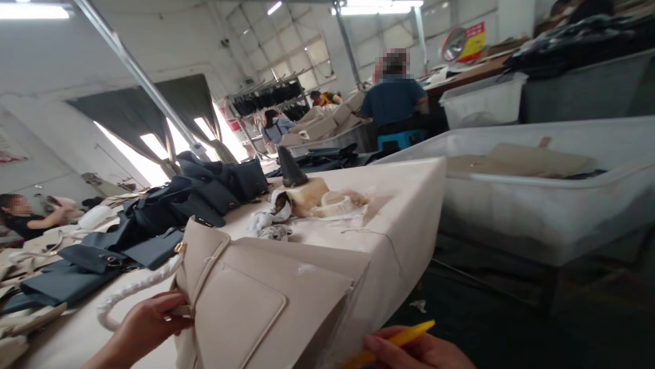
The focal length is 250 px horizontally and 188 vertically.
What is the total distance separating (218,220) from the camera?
33.45 inches

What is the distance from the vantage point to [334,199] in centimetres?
64.5

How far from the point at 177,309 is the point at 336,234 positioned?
1.203 feet

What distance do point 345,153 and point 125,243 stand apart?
1.220 m

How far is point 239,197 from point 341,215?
0.582m

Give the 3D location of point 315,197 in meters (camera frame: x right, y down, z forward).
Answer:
(-0.033, 0.048, 0.657)

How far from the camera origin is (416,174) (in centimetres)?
77.6

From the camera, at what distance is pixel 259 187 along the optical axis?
100.1 centimetres

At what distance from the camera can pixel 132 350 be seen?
194mm

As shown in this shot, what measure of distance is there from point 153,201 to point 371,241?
80.4cm

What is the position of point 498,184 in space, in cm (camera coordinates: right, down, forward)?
(44.6, 1.3, 81.0)

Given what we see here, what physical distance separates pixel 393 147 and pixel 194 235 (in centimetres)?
293.2

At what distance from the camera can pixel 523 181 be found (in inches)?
30.39

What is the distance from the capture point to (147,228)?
0.833 meters

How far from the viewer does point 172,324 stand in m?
0.245

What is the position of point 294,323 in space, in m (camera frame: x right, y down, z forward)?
(-0.026, 0.160, 0.192)

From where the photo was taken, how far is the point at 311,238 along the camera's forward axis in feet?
1.832
